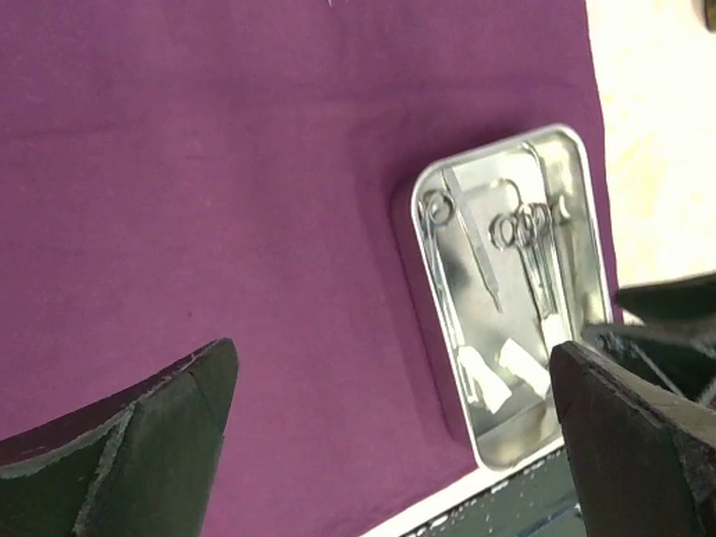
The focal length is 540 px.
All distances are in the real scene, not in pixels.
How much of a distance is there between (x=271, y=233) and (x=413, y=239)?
0.094 meters

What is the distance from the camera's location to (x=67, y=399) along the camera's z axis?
315 mm

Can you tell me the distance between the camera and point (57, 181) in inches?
11.97

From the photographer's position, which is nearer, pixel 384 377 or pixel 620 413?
pixel 620 413

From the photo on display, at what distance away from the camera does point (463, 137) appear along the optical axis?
0.409 meters

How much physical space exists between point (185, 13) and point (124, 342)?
0.640ft

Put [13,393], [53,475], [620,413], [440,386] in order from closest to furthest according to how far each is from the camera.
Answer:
1. [53,475]
2. [620,413]
3. [13,393]
4. [440,386]

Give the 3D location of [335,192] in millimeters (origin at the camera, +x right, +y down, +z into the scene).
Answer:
(-15, -51, 372)

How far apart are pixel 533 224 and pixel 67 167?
0.332 metres

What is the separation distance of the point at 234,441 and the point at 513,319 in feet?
0.786

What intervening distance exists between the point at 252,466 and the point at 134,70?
25.5 cm

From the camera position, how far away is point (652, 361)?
0.296 m

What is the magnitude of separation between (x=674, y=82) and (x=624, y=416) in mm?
528

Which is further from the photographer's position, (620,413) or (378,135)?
(378,135)

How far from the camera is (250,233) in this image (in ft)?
1.151

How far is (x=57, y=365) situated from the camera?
31.2 cm

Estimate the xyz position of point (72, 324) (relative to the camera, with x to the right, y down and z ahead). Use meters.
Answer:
(-0.160, 0.032, 0.313)

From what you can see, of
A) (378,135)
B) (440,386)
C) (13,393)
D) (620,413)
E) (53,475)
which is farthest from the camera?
(440,386)

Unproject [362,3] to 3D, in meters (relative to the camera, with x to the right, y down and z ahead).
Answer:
(0.003, -0.177, 0.367)

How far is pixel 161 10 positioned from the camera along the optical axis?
1.044 feet

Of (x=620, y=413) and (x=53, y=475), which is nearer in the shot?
(x=53, y=475)

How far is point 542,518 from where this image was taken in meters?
0.488

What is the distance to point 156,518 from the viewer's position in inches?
4.01
